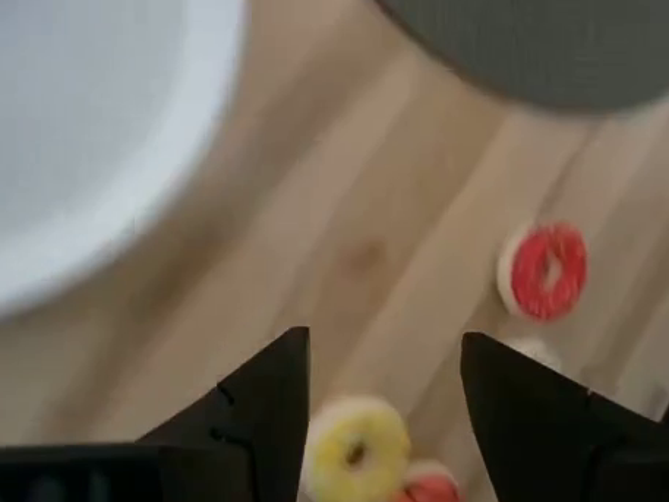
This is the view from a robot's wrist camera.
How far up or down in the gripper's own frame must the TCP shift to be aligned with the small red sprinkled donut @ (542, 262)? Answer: down 3.5cm
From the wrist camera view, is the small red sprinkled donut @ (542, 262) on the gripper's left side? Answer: no
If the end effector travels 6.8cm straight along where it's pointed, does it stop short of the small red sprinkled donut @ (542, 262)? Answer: yes
